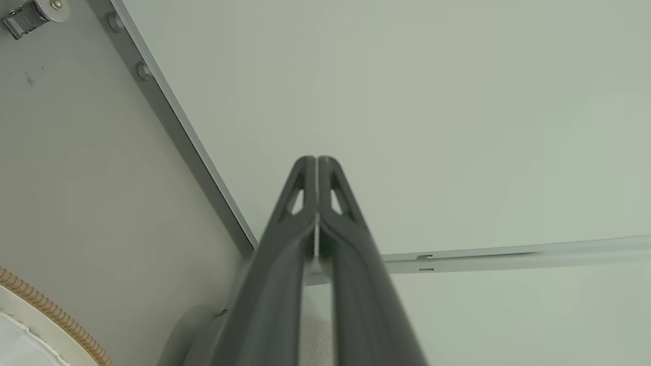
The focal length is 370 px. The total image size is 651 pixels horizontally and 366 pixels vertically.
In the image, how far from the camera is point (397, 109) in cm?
63.7

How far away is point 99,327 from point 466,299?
83.7 centimetres

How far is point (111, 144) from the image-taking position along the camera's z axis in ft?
2.015

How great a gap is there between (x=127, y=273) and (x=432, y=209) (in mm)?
603

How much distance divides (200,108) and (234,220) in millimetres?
399

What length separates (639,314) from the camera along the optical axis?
94.3 cm

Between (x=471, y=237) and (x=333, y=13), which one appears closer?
(x=333, y=13)

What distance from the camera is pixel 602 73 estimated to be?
1.796 feet

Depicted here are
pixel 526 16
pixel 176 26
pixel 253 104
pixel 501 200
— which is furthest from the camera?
pixel 501 200

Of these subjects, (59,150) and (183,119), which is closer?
(59,150)

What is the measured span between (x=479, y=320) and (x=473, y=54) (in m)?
0.776

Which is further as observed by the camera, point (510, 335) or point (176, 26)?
point (510, 335)

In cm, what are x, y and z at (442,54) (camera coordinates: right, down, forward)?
(18.3, -20.0, 55.9)

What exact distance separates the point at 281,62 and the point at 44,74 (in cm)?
36.1

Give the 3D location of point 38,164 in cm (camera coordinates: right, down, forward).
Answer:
(-40.4, -2.5, 48.4)

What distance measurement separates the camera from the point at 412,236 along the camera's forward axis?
33.84 inches

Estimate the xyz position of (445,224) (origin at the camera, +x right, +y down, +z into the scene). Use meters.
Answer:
(0.262, 0.089, 0.820)

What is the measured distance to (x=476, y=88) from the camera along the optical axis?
592mm

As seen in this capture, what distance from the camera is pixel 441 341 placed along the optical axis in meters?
1.146

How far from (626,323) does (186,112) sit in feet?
3.892

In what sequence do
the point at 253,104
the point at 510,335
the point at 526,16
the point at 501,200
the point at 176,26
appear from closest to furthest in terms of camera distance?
1. the point at 526,16
2. the point at 176,26
3. the point at 253,104
4. the point at 501,200
5. the point at 510,335

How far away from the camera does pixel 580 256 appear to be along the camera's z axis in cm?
83.6

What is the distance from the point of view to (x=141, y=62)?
0.700 metres
